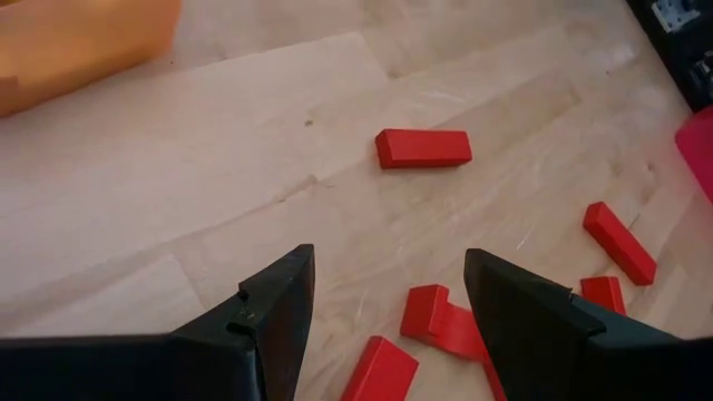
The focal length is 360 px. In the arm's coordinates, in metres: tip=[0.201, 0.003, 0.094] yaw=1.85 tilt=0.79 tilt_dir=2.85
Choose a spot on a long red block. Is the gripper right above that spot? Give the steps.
Long red block: at (384, 371)
Where the gripper would land: (283, 288)
Error right in the image ≈ 0.057 m
Error up in the image ≈ -0.045 m
Image right, in the arm's axes = (cos(yaw), sin(yaw)) = (cos(1.85), sin(1.85)) = (-0.276, 0.961)
Image up, in the arm's axes = (-sin(yaw), cos(yaw)) = (-0.961, -0.276)
Move = error right × image right + error up × image up = 0.057 × (-0.276, 0.961) + (-0.045) × (-0.961, -0.276) = (0.028, 0.067) m
Target = tip + move = (0.201, 0.003) + (0.028, 0.067) = (0.229, 0.070) m
Length of the move = √(0.028² + 0.067²) = 0.073 m
Lined up (within 0.02 m)? 0.073 ≥ 0.02, so no
